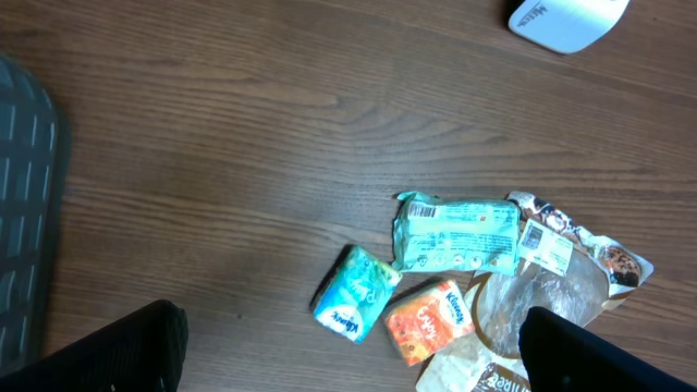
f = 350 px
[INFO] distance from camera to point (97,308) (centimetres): 30.0
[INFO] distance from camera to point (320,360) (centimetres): 33.2
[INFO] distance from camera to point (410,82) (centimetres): 35.5
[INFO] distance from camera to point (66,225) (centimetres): 29.8
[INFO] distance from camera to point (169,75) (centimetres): 31.6
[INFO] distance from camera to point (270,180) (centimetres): 32.9
